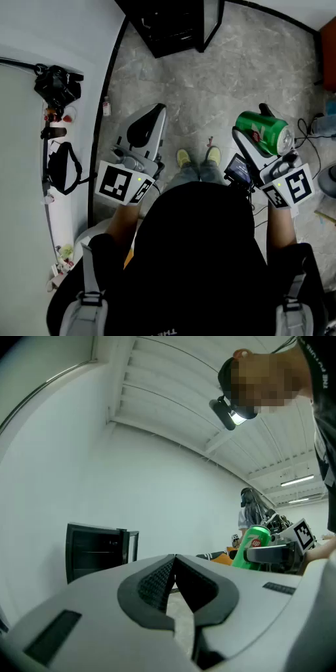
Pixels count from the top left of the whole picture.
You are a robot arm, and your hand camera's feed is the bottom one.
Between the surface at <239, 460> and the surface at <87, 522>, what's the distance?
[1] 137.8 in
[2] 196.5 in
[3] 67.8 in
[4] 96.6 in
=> 1
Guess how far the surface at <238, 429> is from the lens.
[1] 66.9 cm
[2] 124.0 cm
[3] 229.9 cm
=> 2
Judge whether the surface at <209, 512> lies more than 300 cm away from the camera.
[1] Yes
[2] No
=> 2
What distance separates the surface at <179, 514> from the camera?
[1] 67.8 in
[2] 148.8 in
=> 1
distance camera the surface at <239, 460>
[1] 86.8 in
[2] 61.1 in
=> 1
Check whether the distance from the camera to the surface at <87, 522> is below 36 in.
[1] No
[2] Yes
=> 1
